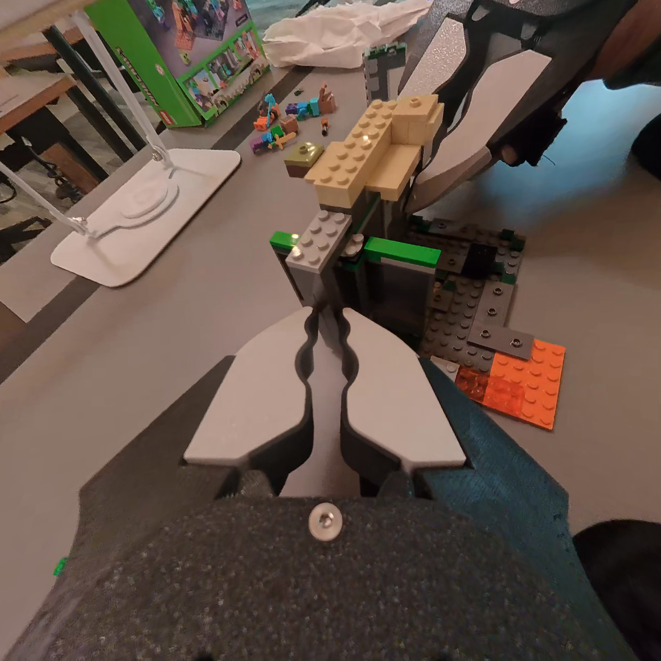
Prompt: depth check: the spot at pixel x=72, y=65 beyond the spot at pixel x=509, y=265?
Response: Yes

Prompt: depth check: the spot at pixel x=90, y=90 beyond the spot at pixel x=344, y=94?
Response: Yes

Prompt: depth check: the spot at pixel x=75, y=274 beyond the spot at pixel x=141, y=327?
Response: Yes

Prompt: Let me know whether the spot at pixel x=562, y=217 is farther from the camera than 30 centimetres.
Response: No

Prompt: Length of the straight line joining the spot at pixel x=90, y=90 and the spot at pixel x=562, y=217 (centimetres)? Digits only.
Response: 158

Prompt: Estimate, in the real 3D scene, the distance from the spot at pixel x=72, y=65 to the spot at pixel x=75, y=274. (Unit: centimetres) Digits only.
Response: 125

